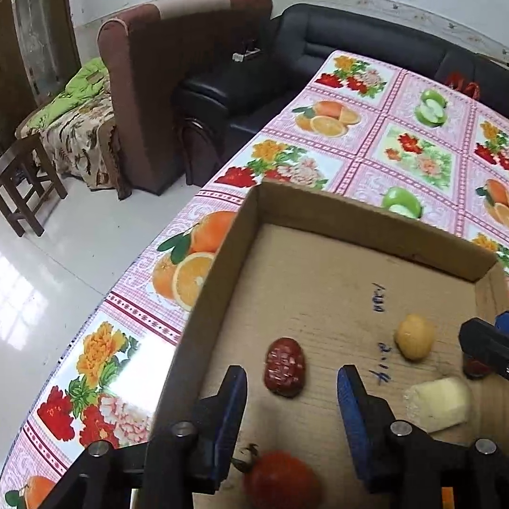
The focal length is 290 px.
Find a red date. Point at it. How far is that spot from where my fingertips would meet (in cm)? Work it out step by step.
Where the fingertips would meet: at (290, 373), depth ≈ 13.1 cm
Red date: at (286, 374), depth ≈ 15.0 cm
Forward = object depth − fingertip depth = 15.0 − 13.1 = 1.9 cm
Right of the fingertips ≈ -0.2 cm
Down from the fingertips ≈ 0.5 cm
Total distance = √(forward² + right² + down²) = √(1.9² + (-0.2)² + 0.5²) = 2.0 cm
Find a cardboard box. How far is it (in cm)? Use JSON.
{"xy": [230, 253], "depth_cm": 17.6}
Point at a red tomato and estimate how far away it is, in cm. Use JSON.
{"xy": [282, 482], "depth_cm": 11.1}
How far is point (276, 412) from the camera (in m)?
0.15
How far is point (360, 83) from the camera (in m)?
0.33
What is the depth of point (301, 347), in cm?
17.4
